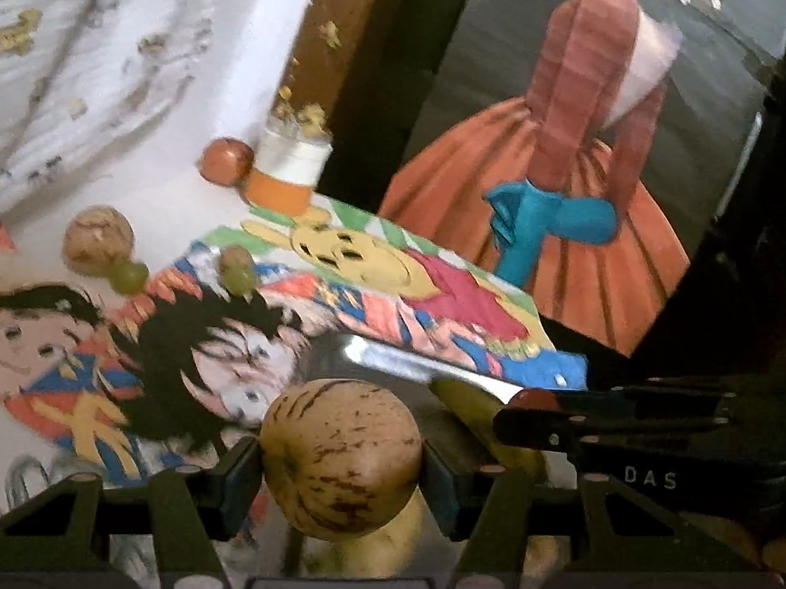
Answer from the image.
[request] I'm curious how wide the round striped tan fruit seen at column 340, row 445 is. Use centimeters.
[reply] About 4.7 centimeters.
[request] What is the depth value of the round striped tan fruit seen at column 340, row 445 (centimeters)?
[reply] About 12.9 centimeters.
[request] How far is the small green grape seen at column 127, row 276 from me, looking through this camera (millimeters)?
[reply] About 318 millimeters.
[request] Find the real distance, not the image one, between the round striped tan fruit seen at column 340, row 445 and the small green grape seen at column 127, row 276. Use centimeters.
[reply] About 25.1 centimeters.
